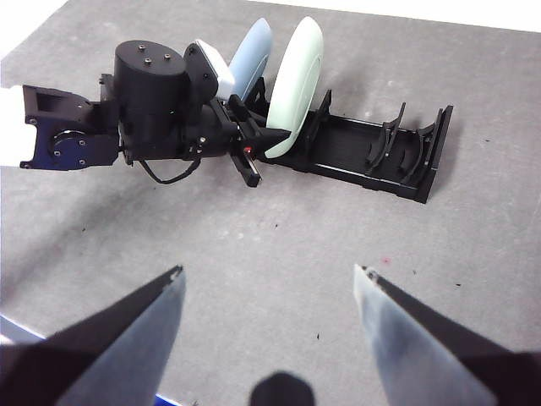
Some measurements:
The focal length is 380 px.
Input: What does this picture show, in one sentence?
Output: A black robot gripper is at a pale green plate standing beside a light blue one in a black rack on a grey surface.
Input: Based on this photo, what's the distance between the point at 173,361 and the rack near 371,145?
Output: Approx. 16.3 in.
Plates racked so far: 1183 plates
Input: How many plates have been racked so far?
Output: 1183 plates
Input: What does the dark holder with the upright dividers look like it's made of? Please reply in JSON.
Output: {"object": "dark holder with upright dividers", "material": "black plastic or coated metal"}
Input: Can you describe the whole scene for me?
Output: A black robot arm with a gripper reaches in from the left over a speckled grey surface, with its jaws at a pale green plate. That plate and a light blue one stand upright in a black rack, which has empty slots to the right. Blurry gripper fingers show along the bottom edge of the view.
